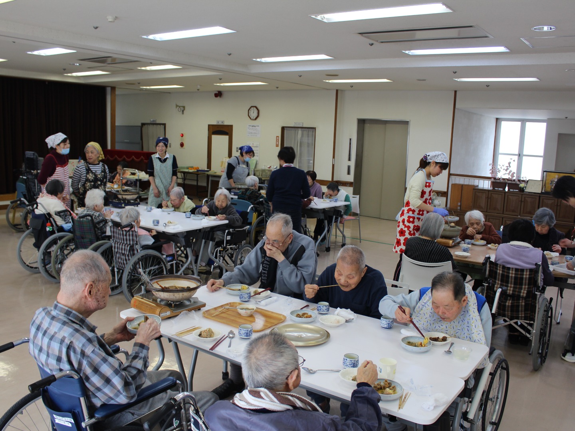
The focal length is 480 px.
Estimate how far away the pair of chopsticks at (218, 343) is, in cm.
239.5
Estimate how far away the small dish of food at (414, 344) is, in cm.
238.3
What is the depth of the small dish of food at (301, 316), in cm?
273.0
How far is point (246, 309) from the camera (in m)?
2.771
